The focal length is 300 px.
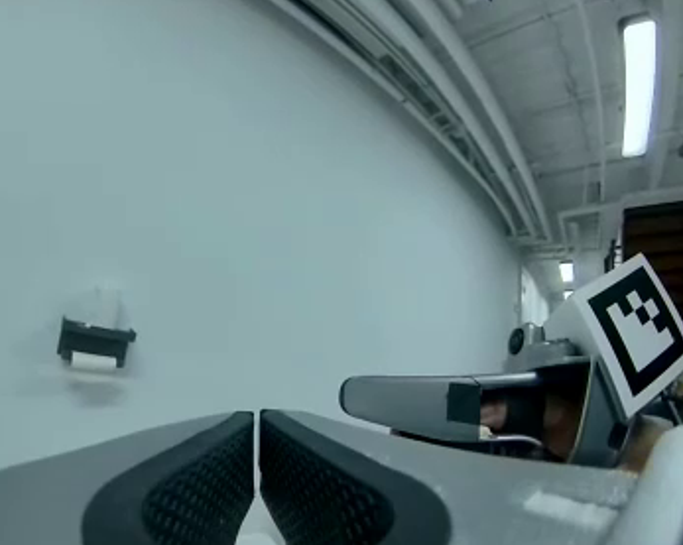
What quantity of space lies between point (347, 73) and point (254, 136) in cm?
87.6

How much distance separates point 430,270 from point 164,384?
5.555ft

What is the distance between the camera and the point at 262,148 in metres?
1.028

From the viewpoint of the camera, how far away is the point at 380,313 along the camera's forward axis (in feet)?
5.014

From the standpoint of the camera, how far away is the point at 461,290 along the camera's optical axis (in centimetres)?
242.7

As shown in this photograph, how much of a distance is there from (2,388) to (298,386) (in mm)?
949

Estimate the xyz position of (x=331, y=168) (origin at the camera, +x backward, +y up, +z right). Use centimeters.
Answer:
(-131.6, 47.4, -3.3)

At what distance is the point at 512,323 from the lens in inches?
156.26

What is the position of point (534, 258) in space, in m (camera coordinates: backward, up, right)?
(-4.803, 0.196, 3.226)

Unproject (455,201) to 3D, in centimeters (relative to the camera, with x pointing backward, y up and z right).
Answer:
(-247.9, 57.6, 96.6)

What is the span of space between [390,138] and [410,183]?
30.9cm

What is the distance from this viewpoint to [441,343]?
2093mm

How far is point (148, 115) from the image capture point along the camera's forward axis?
700 millimetres

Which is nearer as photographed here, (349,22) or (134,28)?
(134,28)

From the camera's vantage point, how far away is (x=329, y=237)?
1.268 metres

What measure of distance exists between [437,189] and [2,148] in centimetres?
241.0

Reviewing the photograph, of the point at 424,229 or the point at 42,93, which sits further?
the point at 424,229

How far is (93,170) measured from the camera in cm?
58.2

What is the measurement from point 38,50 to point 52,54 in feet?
0.149

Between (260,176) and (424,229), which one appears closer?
(260,176)

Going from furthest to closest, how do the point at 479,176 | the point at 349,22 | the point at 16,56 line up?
the point at 479,176 > the point at 349,22 > the point at 16,56

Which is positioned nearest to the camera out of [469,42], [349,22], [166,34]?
[166,34]

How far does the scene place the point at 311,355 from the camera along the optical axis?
1157 mm
